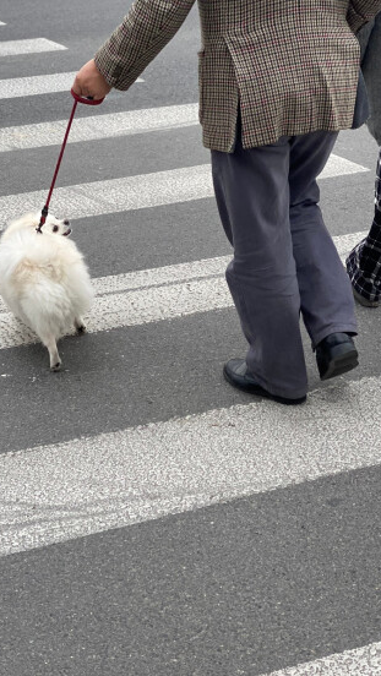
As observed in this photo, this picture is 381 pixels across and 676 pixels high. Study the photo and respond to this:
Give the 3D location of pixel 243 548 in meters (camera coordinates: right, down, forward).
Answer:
(0.15, 0.61, 3.27)

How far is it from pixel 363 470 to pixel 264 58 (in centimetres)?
139

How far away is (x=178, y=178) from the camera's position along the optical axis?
21.2 feet

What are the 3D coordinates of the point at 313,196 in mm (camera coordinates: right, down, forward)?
(454, -525, 4137)

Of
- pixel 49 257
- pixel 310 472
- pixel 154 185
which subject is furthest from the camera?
pixel 154 185

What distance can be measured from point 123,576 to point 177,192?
3432 millimetres

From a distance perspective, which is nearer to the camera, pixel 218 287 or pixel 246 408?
pixel 246 408

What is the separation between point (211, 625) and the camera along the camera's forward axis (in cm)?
296

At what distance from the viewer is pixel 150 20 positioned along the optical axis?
3577mm

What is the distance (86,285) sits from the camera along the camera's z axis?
441 centimetres

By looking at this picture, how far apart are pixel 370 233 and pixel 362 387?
0.85m

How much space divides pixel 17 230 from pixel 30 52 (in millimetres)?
5075

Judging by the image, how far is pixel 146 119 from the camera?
295 inches

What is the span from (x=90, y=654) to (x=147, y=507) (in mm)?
679

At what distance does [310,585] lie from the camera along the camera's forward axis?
3.11 metres

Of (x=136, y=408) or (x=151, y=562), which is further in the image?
(x=136, y=408)

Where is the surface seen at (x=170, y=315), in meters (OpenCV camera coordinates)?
(-0.08, -0.10, 4.82)

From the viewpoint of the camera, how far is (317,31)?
12.1 feet

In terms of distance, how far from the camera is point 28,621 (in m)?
2.99

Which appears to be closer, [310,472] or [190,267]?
[310,472]

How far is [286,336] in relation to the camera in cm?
399

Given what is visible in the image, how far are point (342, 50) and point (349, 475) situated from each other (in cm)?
142

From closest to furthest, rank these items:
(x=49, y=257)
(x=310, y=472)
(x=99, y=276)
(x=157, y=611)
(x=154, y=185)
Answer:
(x=157, y=611)
(x=310, y=472)
(x=49, y=257)
(x=99, y=276)
(x=154, y=185)
